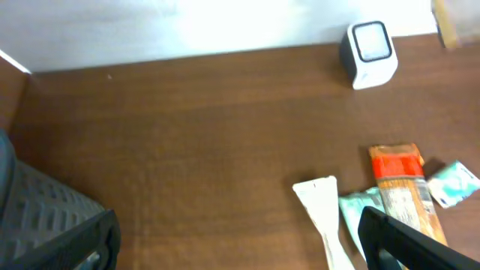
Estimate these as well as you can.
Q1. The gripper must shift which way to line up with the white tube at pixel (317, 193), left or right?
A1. Right for the white tube at pixel (317, 193).

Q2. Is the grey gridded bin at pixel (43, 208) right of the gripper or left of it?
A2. The grey gridded bin at pixel (43, 208)? left.

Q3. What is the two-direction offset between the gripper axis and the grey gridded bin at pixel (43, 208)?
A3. It's 22.4 centimeters left and 12.3 centimeters down in the gripper's frame.

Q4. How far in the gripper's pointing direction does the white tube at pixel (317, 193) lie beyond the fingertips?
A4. 27.3 centimeters.

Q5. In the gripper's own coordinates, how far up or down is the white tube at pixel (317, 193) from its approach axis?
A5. For the arm to point straight at the white tube at pixel (317, 193), its up/down shift in the gripper's frame is 21.2 centimeters down.

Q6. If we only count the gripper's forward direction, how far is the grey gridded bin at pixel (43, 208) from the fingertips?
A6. 13.8 centimeters or so.

